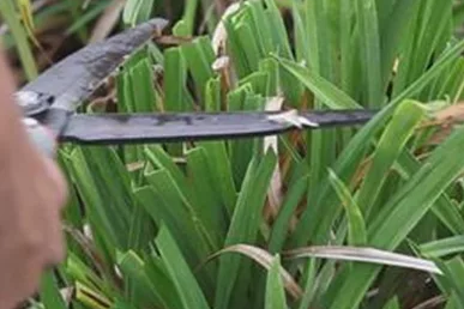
Q1. Between the green leaf at (184,282) and the garden shears at (138,127), what's the distance? Reply in plain English.
A1. The actual distance between the green leaf at (184,282) and the garden shears at (138,127) is close to 0.16 meters.

Q2. what length is the black metal blade at (202,125)
Reply in plain English.
A2. The longest side of the black metal blade at (202,125) is approximately 0.19 meters.

Q3. Need depth of the green leaf at (184,282) from the camera. Reply in plain English.
A3. The estimated depth of the green leaf at (184,282) from the camera is 1.72 meters.

